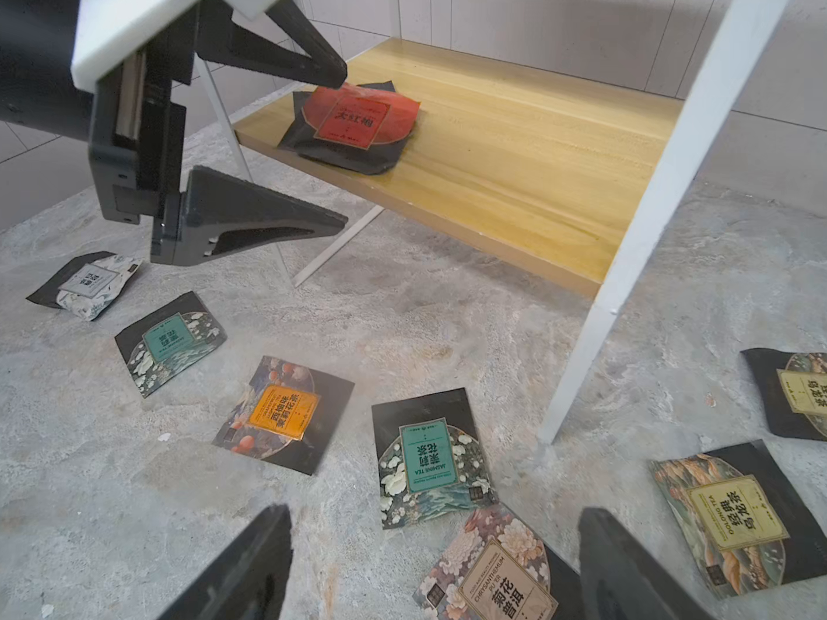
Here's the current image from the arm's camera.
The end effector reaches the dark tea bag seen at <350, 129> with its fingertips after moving 6.0 cm left, 6.5 cm up and 22.9 cm forward.
